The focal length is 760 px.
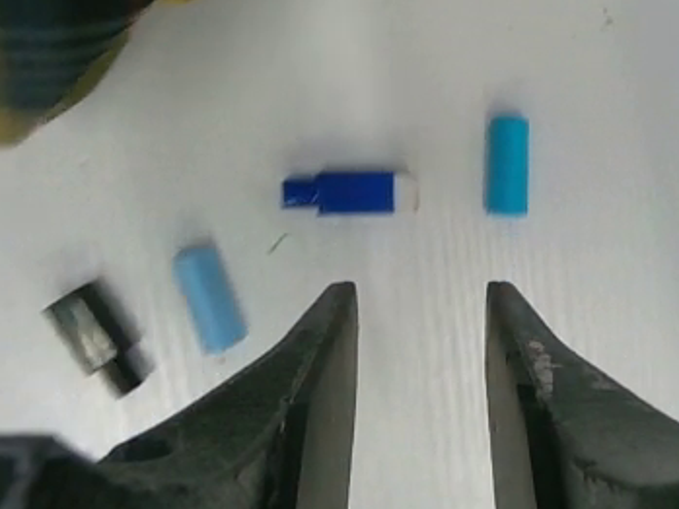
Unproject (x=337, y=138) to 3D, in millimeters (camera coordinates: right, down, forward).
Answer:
(0, -35, 231)

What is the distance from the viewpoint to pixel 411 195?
0.754 feet

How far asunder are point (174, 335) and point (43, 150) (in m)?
0.066

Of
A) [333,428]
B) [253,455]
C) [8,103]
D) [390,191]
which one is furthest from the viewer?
[390,191]

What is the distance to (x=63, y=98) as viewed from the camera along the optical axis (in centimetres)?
14.2

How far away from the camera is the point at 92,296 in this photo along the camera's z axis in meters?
0.227

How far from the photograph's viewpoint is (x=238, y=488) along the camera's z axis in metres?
0.062

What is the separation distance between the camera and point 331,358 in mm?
110

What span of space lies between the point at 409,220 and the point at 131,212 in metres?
0.083

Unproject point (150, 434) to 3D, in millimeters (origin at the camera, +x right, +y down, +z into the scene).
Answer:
(-20, 19, 86)

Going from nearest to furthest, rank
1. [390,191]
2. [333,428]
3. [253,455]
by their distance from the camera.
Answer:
1. [253,455]
2. [333,428]
3. [390,191]

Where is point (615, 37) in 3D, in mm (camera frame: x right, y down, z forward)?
(88, -69, 230)

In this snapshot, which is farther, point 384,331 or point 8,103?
point 384,331

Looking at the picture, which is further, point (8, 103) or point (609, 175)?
point (609, 175)

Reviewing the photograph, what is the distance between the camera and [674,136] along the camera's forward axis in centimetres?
23.3

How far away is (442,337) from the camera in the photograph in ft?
0.777

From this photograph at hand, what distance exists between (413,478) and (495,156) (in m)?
0.103

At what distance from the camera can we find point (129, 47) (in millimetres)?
228

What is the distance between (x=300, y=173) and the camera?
23.2 cm

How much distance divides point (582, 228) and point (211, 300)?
11.6cm

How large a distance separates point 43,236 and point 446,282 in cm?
12.0

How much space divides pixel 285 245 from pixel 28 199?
0.075 meters

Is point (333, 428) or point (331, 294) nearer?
point (333, 428)
